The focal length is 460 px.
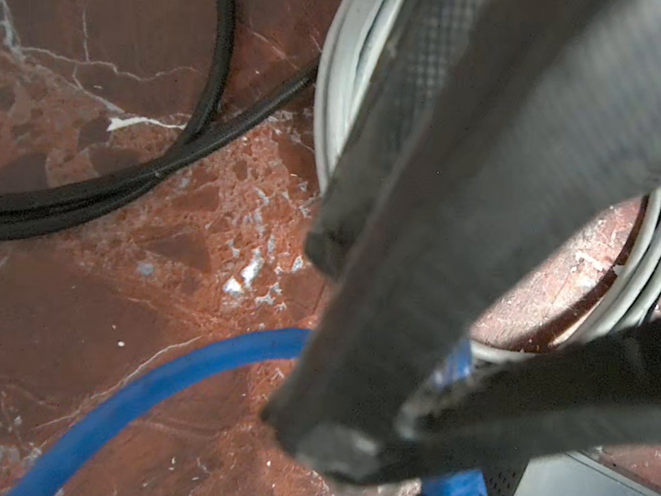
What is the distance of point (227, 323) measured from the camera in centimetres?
19.8

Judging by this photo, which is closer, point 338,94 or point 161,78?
point 338,94

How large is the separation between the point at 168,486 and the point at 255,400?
0.042 metres

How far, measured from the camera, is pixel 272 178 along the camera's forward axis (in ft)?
0.649

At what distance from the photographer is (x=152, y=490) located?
19.7 centimetres

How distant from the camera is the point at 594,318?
19.3 centimetres

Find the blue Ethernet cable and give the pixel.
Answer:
(81, 438)

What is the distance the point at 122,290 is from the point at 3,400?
50mm

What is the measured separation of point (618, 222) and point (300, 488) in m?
0.186

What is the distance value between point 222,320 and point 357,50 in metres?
0.110

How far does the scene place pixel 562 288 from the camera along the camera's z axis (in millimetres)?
202

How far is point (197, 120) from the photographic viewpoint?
0.623 feet

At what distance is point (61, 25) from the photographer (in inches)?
7.67

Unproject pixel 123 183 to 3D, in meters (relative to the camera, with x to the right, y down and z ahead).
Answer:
(-0.067, -0.020, 0.184)

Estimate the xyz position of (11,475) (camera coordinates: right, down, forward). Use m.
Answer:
(-0.107, 0.075, 0.196)

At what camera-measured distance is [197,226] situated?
19.7 cm
